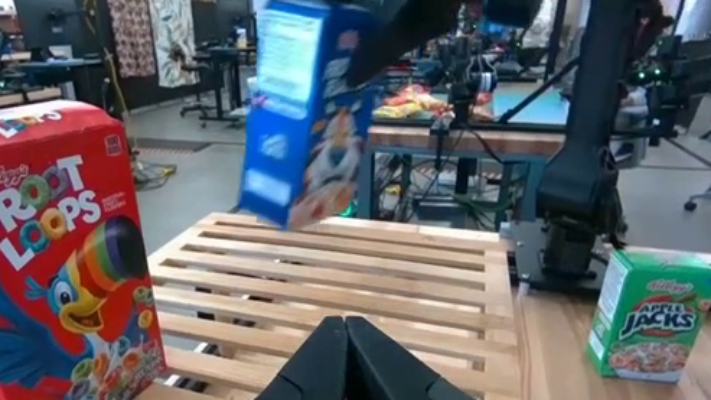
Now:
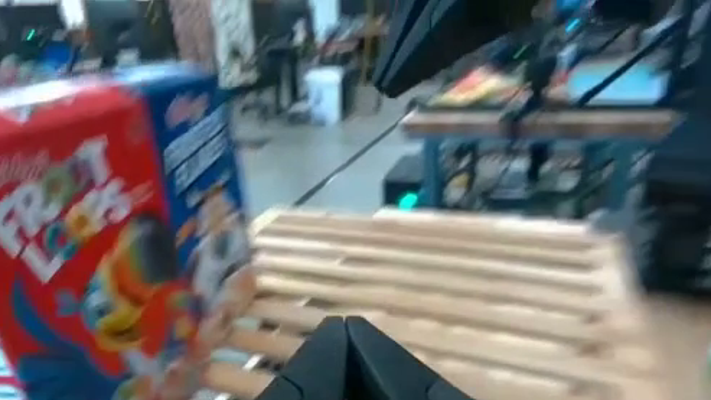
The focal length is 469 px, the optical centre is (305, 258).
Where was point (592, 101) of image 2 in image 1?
[510, 121]
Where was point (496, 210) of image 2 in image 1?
[424, 218]
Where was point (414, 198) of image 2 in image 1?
[353, 205]
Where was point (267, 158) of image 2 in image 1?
[207, 162]
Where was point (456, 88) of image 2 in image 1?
[389, 104]
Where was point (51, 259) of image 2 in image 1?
[24, 251]
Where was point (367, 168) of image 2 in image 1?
hidden
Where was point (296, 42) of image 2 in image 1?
[238, 47]
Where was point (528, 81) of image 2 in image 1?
[454, 101]
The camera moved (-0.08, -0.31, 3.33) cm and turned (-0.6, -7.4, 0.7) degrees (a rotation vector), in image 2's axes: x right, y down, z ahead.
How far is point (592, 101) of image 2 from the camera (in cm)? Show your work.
In image 1: (510, 121)
Lens distortion: small
With the camera's turn undone = (510, 121) rotated by (0.6, 7.4, -0.7) degrees = (586, 103)
Disparity in x = 586 - 592 = -6 px, too small to triangulate
Depth: about 143.8 cm
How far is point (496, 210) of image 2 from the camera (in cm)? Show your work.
In image 1: (424, 218)
Lens distortion: small
With the camera's turn undone = (424, 218) rotated by (0.6, 7.4, -0.7) degrees = (491, 209)
Disparity in x = 491 - 496 = -5 px, too small to triangulate
Depth: about 244.3 cm
